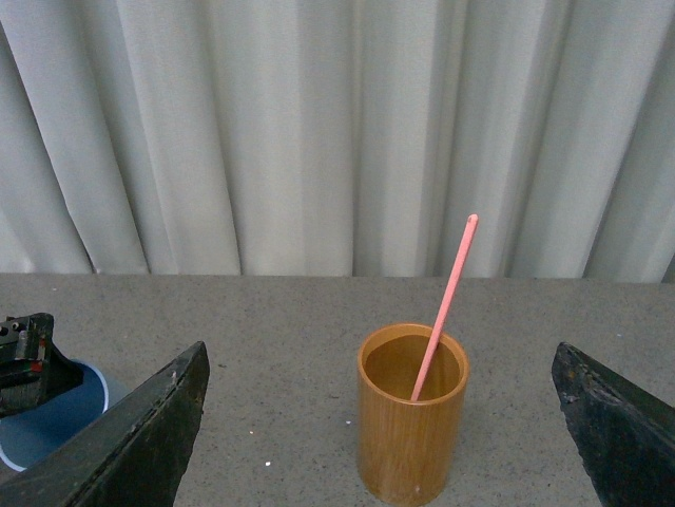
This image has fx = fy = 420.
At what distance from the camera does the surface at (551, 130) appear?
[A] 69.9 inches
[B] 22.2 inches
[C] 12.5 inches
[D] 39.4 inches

[B] 22.2 inches

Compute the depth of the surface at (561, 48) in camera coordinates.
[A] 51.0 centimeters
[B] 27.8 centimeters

[A] 51.0 centimeters

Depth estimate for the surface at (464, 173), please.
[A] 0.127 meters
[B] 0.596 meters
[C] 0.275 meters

[B] 0.596 meters

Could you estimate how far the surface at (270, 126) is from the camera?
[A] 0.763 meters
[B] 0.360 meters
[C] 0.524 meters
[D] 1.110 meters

[C] 0.524 meters

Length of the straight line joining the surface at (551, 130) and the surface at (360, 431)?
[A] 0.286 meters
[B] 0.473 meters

[B] 0.473 meters

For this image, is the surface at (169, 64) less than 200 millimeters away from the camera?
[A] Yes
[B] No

[B] No

